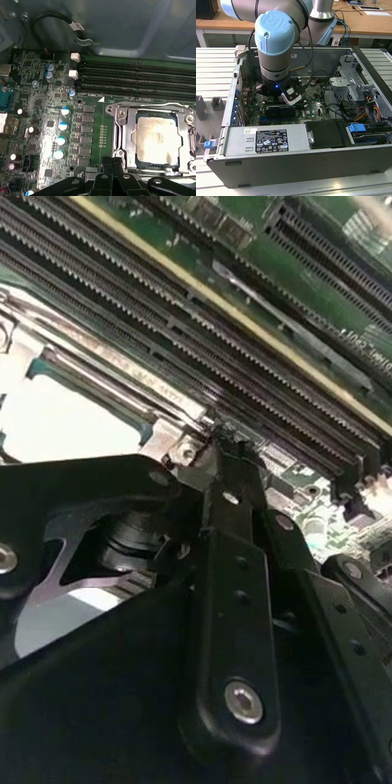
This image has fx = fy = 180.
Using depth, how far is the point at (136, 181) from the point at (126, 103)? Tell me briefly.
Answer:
Roughly 3.6 in in a straight line.
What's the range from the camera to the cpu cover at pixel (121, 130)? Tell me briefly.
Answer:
Looks like 6.9 in.
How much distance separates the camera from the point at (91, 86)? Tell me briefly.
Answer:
About 7.5 in.
